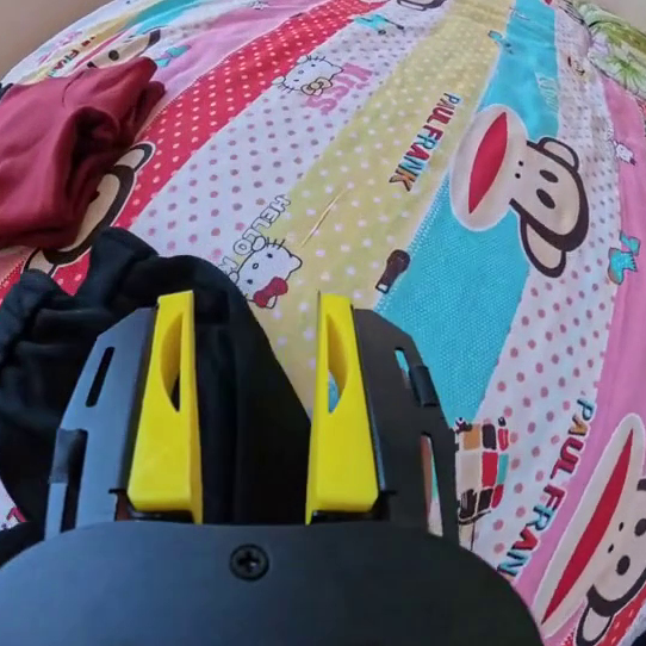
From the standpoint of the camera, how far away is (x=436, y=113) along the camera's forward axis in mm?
346

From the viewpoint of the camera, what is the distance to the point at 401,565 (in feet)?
0.160

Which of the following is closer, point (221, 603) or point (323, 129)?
point (221, 603)

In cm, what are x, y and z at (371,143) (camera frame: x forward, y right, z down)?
(32.3, 5.7, -18.4)

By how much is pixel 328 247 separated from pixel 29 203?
1.010 feet

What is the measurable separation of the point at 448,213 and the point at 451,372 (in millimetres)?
147

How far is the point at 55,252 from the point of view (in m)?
0.269

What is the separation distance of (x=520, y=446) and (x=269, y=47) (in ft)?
1.845

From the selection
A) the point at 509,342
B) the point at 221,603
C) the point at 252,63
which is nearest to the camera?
the point at 221,603

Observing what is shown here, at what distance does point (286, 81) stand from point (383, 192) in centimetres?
20.8

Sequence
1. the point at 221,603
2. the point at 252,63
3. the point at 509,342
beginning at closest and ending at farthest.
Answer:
the point at 221,603 → the point at 509,342 → the point at 252,63

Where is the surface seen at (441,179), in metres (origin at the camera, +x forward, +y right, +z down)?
(0.315, 0.124, -0.140)

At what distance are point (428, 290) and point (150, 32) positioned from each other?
643 millimetres

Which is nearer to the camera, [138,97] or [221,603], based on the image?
[221,603]

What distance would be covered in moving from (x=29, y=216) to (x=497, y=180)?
491 mm

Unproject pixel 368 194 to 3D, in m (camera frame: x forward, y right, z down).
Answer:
(0.301, 0.046, -0.117)

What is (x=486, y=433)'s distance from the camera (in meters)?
0.247

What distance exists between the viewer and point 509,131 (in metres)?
0.346

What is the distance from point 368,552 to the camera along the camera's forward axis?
5.0cm

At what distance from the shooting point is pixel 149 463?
6.1 centimetres

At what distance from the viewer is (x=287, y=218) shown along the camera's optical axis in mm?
287

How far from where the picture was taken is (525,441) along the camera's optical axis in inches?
9.73
